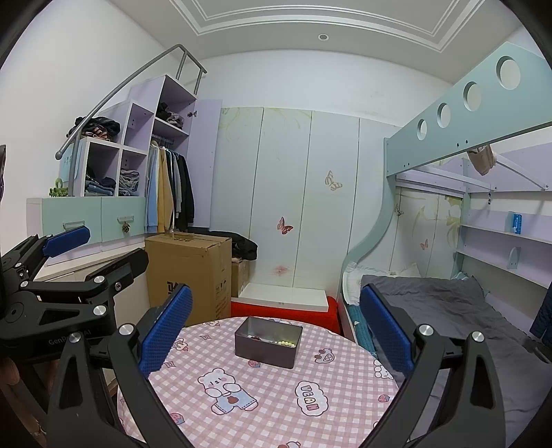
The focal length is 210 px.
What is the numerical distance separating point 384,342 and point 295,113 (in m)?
1.764

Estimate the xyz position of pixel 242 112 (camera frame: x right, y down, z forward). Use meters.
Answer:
(-0.279, -0.946, 1.610)

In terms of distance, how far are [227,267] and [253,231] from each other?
502mm

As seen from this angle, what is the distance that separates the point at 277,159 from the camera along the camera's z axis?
5.278 ft

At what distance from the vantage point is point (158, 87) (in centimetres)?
109.1

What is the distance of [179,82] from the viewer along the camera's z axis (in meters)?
1.226

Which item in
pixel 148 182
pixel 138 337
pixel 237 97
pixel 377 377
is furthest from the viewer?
pixel 237 97

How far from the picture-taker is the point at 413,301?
1.073m

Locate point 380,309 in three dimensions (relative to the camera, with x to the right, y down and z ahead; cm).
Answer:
(5.1, 4.1, 8.9)

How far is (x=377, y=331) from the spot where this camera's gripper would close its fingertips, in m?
0.067

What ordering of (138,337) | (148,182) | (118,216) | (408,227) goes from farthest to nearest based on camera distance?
(408,227) → (148,182) → (118,216) → (138,337)

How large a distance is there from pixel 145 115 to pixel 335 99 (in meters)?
1.466

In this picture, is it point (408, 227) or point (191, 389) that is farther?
point (408, 227)

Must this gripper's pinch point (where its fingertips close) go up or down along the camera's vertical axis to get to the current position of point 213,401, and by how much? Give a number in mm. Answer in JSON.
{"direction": "down", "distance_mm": 289}

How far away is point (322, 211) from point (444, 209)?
1126 mm

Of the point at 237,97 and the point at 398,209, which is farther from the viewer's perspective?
the point at 237,97

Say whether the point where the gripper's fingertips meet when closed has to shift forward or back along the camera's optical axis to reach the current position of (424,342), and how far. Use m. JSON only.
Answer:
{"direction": "back", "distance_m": 0.071}

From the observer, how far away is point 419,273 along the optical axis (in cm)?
147.3

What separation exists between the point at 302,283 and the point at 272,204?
2.194 feet

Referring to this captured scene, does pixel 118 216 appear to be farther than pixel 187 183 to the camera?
No

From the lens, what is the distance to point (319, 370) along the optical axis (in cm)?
39.5

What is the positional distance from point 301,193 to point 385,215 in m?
0.680

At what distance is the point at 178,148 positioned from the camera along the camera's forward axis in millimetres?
1600

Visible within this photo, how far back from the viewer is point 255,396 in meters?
0.308

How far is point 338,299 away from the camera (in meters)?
1.574

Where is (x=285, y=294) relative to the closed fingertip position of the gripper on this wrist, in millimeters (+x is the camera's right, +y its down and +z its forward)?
(70, 486, 1407)

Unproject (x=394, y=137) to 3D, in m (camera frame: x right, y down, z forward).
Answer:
(0.841, -0.617, 1.252)
